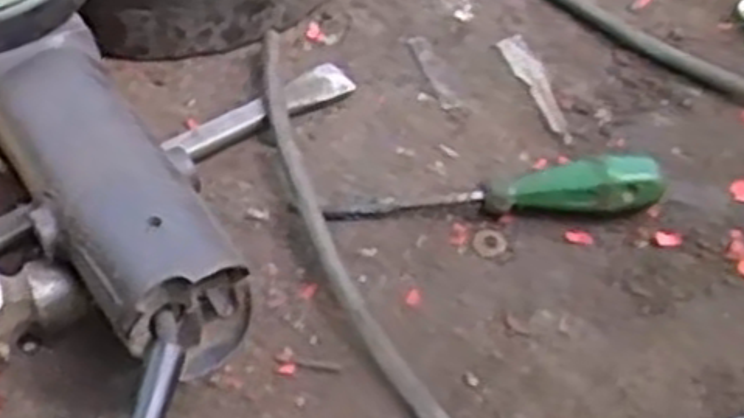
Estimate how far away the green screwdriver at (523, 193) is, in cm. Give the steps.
Edge pixels: (326, 208), (660, 199)
Actual span across the line of sight ≈ 17.0 cm
Span in pixels = √((660 − 326)² + (208 − 199)²) = 334 px
Focal length ≈ 1100 px
Distance = focal length × actual span ÷ span in pixels = 1100 × 17.0 ÷ 334 = 56.0 cm
